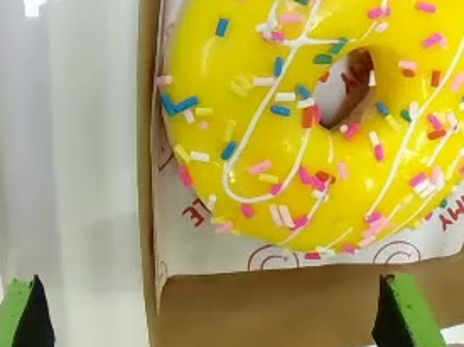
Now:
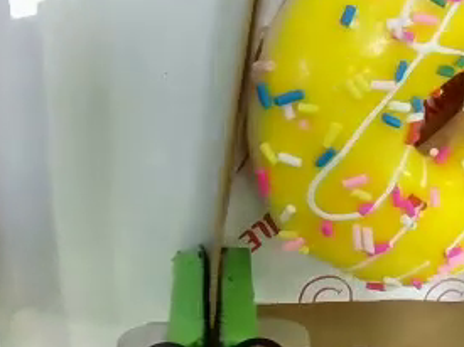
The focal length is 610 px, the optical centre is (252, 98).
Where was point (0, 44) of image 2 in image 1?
[14, 38]
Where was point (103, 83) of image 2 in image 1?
[101, 73]
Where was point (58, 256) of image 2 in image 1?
[59, 225]
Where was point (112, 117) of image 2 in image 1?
[108, 102]
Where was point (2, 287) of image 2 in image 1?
[9, 251]
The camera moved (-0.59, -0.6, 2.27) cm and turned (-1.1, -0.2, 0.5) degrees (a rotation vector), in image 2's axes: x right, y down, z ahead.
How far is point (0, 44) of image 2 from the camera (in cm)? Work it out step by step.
In image 1: (14, 38)
Lens distortion: too large to triangulate
Depth ≈ 12.5 cm
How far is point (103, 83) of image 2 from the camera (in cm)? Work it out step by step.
In image 1: (101, 73)
Lens distortion: small
Without the rotation = (101, 73) rotated by (1.1, 0.2, -0.5) degrees = (103, 63)
Shift in y = 63 - 83 = -20 px
Pixels from centre = 63 - 98 = -35 px
Depth = (focal length * move down - pixels from centre * move ahead) / shift = (610 * (-0.6) - (-35) * 2.27) / (-20) = (-366 - (-79.45)) / (-20) = -286.55 / (-20) = 14.3 cm
